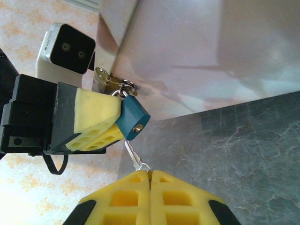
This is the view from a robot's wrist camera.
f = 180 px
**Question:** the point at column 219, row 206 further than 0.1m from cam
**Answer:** No

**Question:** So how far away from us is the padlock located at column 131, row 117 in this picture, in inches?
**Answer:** Approximately 5.1in.

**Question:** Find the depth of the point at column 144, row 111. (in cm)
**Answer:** It's 13.0cm away.

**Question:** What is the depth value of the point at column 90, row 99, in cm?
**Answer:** The camera is 13.9cm from the point at column 90, row 99.

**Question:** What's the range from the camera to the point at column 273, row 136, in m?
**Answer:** About 0.131m from the camera.

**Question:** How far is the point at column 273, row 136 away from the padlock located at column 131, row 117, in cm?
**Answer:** I get 10.3cm.

